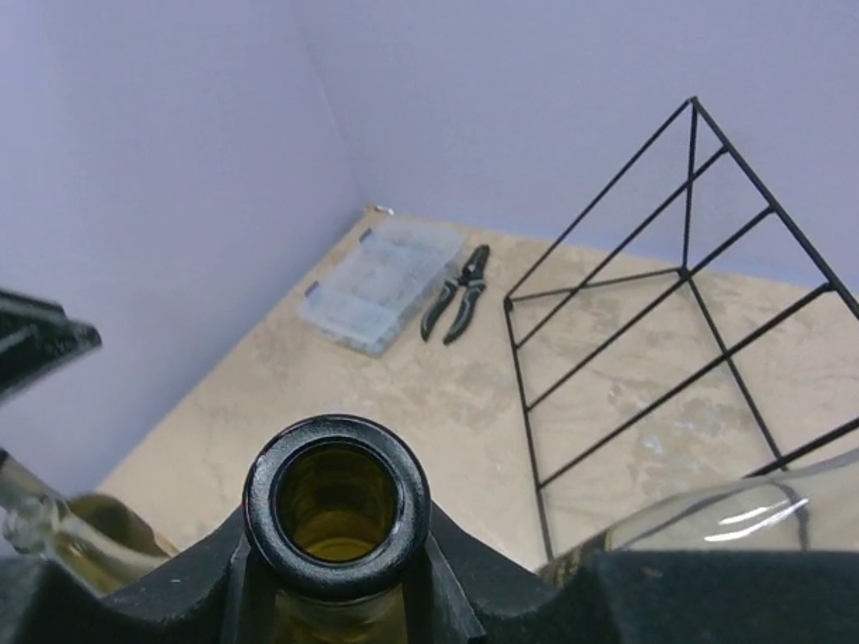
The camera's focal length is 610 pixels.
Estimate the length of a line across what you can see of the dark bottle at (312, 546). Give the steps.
True span ~ 2.6 cm
Edge pixels: (252, 546), (423, 546)
Span in pixels = 423 - 252 = 171 px
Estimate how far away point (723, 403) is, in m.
0.554
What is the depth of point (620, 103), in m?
0.623
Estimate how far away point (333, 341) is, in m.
0.795
